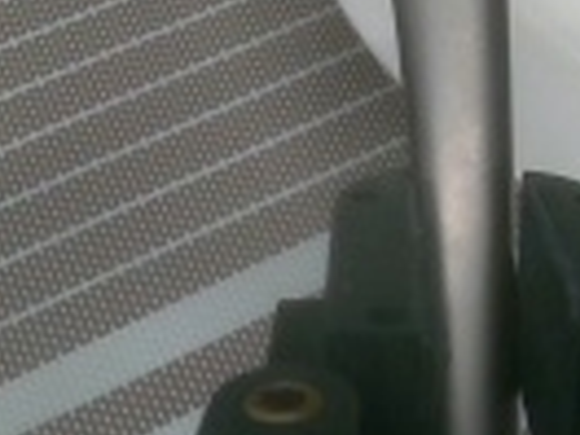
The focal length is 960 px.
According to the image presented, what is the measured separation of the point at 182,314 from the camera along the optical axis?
0.20 meters

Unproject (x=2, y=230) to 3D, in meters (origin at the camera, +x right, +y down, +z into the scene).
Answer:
(-0.061, 0.003, 0.213)

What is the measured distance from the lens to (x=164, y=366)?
0.657ft

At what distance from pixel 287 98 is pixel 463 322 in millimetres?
136

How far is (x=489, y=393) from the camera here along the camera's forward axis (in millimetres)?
89

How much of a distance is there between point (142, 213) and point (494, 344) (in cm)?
13.3

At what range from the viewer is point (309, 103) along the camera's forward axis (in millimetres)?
219

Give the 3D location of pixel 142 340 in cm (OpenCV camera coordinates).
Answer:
(-3.0, 2.5, 20.2)

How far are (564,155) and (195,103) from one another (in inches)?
3.40

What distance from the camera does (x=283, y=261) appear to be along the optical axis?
0.676ft

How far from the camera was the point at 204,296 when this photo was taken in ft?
0.67

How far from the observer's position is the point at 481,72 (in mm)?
96

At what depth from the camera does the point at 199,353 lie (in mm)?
201

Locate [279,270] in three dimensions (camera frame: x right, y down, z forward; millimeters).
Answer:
(-2, 11, 206)

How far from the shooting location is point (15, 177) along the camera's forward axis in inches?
8.53
